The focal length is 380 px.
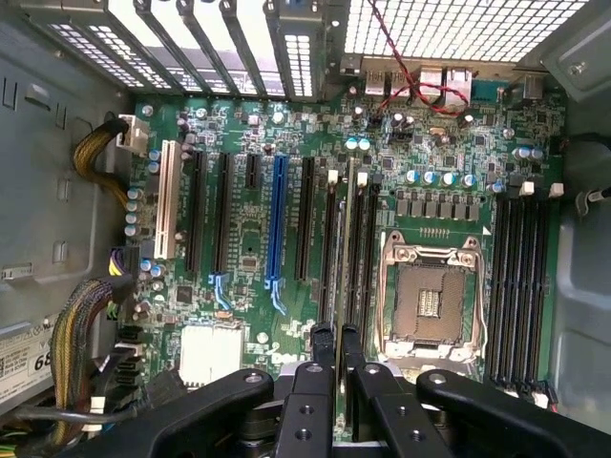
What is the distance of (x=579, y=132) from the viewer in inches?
10.12

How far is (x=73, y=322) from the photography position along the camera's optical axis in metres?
0.20

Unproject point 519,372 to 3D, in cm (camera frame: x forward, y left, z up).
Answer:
(27.0, -15.6, -10.1)

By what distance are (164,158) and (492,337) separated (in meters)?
0.27

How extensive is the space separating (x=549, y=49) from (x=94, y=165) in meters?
0.28

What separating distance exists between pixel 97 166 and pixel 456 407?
0.868 feet

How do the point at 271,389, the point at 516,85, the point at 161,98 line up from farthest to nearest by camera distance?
the point at 161,98, the point at 516,85, the point at 271,389

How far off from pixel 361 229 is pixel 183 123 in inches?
5.94

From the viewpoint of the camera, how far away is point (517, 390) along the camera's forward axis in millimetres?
262

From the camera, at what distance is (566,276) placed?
0.875ft

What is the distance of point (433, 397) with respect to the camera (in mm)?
98

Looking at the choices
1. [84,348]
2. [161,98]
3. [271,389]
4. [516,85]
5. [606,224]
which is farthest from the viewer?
[161,98]

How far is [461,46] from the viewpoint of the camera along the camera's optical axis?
221mm

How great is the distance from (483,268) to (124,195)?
27.2 cm

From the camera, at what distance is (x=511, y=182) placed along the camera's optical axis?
269 mm

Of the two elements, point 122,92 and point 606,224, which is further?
point 122,92

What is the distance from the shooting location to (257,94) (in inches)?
10.83

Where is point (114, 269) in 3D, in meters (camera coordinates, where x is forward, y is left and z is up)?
(0.249, 0.127, -0.024)

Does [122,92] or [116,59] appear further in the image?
[122,92]

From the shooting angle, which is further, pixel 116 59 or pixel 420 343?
pixel 420 343

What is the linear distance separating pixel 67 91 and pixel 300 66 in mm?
139

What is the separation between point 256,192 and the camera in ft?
0.93

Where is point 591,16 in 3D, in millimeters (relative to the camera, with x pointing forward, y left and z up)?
(182, -140, 106)
